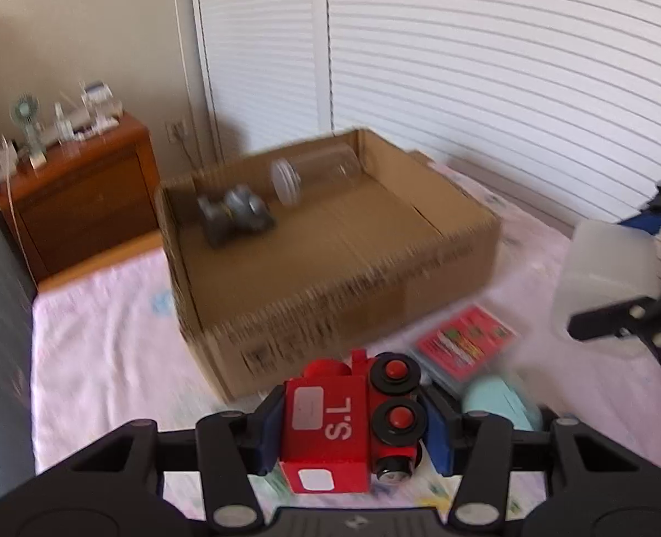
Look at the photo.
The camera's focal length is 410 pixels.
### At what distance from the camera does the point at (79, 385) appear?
30.3 centimeters.

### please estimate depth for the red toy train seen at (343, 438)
11.9 centimeters.

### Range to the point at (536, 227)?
42.5 centimeters.

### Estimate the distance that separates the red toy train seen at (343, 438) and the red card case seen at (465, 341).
20.1 centimeters.

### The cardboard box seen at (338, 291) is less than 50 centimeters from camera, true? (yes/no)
Yes.

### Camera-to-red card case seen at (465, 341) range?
29.5 centimeters.

